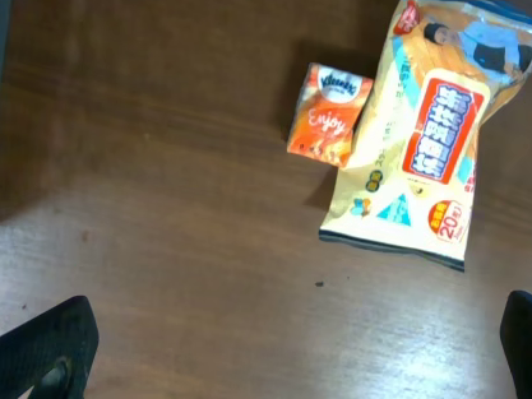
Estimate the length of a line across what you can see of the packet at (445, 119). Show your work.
Real span ≈ 20.7 cm
Opposite edges: (406, 250), (482, 0)
Span in the image = √((482 − 406)² + (250 − 0)²) = 261 px
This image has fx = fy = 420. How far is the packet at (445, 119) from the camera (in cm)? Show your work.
Depth = focal length × real span / span in the image = 420 × 20.7 / 261 = 33.3 cm
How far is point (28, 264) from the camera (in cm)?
36.5
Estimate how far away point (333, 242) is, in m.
0.383
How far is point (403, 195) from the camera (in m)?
0.344
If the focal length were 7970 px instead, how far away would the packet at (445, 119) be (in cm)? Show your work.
Depth = focal length × real span / span in the image = 7970 × 20.7 / 261 = 632.1 cm
